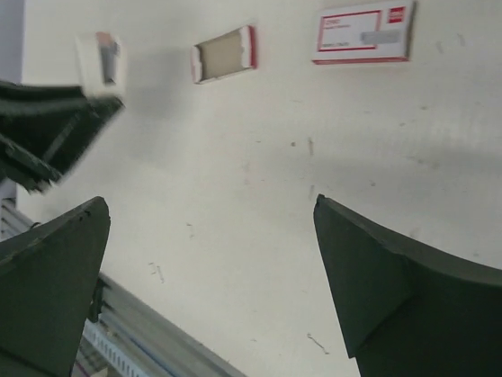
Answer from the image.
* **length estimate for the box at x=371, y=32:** 64mm
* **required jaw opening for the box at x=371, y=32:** 40mm
